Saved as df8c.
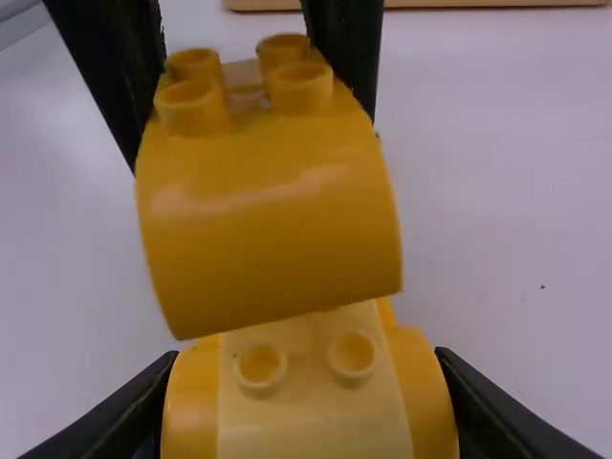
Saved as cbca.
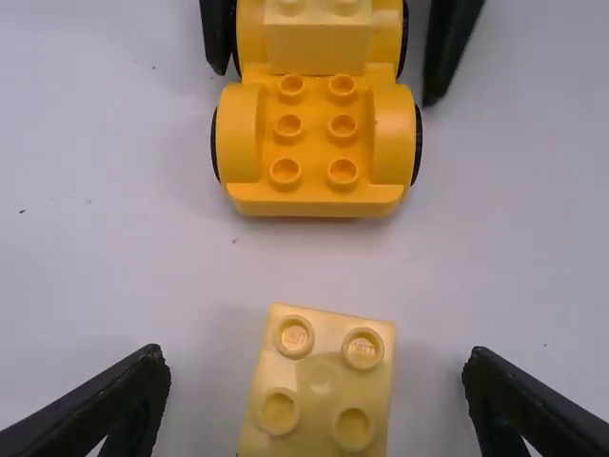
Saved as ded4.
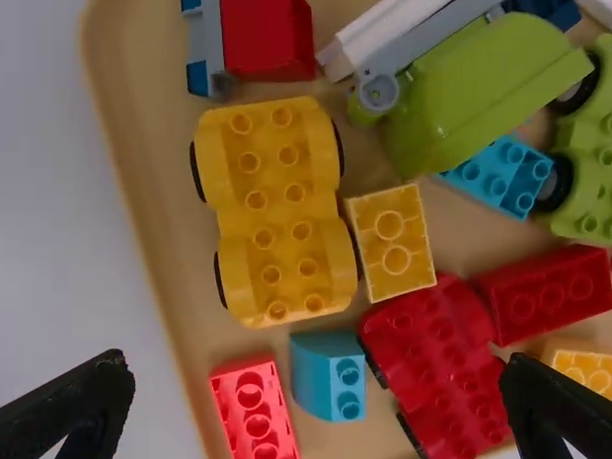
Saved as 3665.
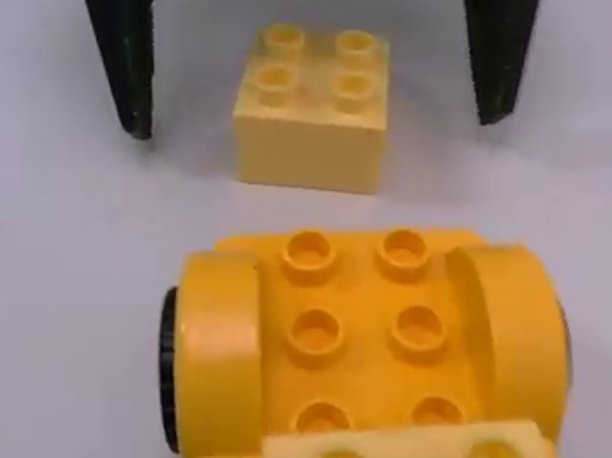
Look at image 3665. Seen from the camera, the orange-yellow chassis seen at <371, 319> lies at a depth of 10.8 centimeters.
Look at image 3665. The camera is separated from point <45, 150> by 16.6 centimeters.
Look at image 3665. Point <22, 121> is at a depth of 17.4 centimeters.
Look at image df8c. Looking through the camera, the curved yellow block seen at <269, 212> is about 5.0 centimeters away.
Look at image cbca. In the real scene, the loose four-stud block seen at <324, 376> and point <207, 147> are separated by 9.4 centimeters, point to point.
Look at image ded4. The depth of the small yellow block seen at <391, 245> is 16.9 centimeters.
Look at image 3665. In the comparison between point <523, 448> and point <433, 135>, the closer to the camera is point <523, 448>.
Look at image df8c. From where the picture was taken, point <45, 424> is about 10.0 centimeters away.
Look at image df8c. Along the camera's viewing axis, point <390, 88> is 22.7 centimeters out.
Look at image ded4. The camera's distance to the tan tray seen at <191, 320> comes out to 18.7 centimeters.
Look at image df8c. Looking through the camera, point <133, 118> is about 6.1 centimeters away.
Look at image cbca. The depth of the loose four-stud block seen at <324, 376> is 8.6 centimeters.
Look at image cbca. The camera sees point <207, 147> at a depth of 13.9 centimeters.
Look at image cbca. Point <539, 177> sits 13.1 centimeters from the camera.
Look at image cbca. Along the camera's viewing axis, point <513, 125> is 14.1 centimeters out.
